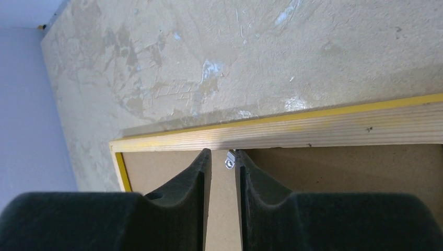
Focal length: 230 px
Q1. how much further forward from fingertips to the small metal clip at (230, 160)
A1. 0.3 inches

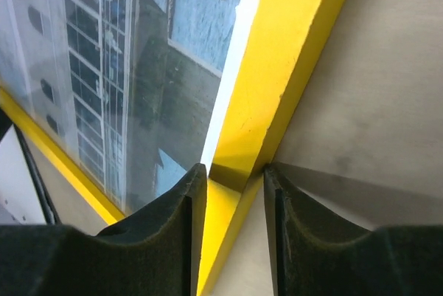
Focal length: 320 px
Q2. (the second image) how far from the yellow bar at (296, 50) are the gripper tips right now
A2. 2.6 inches

